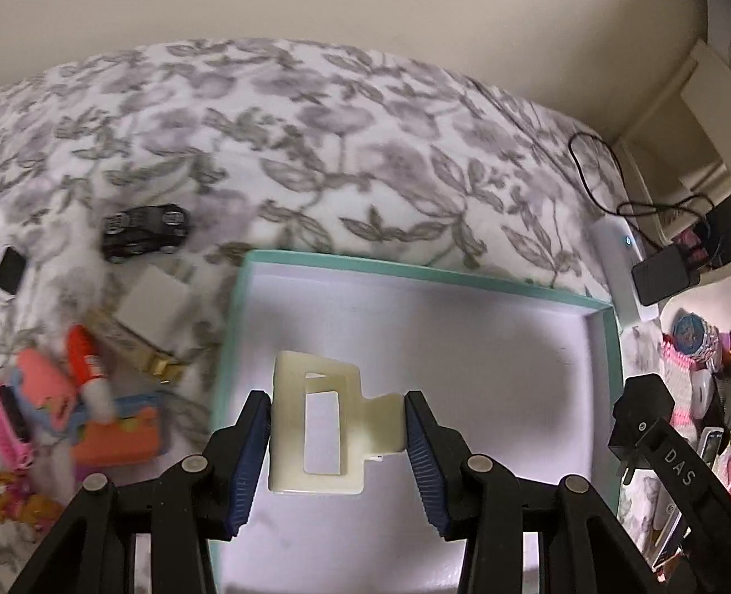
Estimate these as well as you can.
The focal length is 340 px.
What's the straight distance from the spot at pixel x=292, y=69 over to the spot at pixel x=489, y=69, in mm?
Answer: 272 millimetres
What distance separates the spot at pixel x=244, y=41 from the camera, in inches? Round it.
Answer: 13 inches
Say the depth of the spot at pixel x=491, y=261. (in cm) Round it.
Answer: 26 centimetres
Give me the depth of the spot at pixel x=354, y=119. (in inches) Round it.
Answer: 11 inches
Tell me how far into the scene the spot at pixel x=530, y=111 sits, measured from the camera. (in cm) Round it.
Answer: 37 centimetres
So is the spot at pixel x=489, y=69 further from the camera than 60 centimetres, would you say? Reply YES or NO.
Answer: NO
